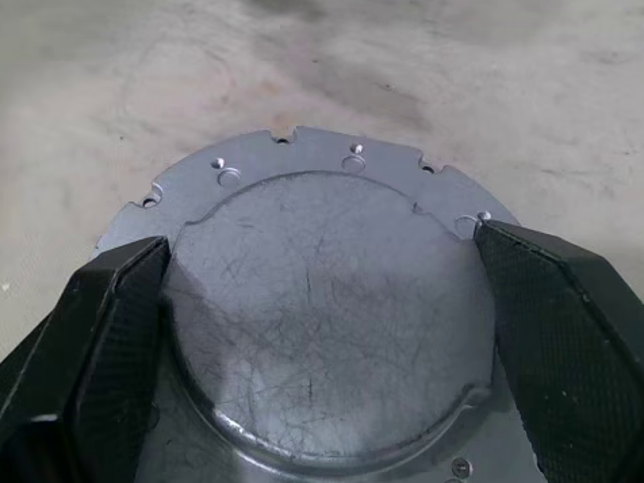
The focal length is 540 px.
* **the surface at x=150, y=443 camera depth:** 8.3 centimetres.
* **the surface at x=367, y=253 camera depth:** 10.2 centimetres.
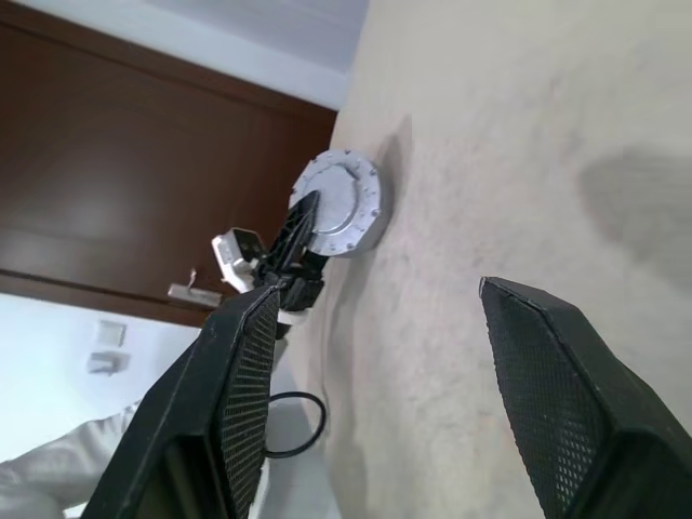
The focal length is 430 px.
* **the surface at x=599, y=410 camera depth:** 6.0 centimetres.
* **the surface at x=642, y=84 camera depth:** 13.3 centimetres.
